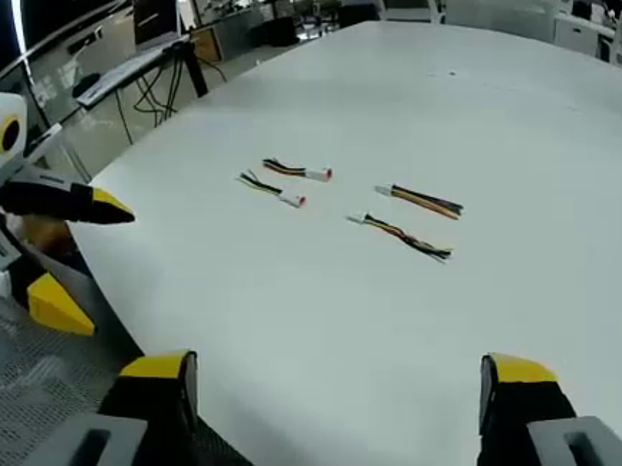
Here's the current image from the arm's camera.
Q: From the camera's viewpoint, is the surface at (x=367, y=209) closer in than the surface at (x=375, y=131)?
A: Yes.
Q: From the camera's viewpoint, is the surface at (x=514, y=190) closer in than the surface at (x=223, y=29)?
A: Yes.
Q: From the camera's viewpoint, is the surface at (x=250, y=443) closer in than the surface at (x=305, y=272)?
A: Yes.
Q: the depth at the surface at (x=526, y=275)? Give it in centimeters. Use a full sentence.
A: The estimated depth of the surface at (x=526, y=275) from the camera is 18.1cm.
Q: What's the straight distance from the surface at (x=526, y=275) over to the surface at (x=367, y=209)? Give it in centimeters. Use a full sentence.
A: From the surface at (x=526, y=275) to the surface at (x=367, y=209) it is 14.7cm.
